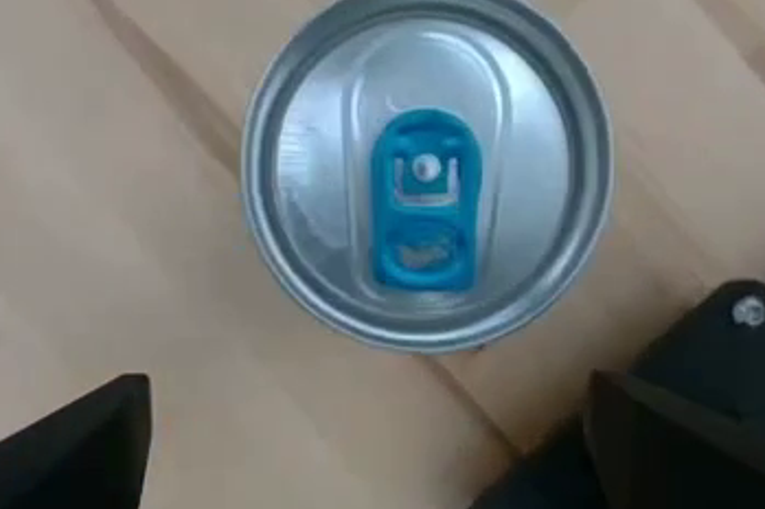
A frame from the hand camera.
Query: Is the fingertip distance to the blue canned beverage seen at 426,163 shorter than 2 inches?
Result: yes
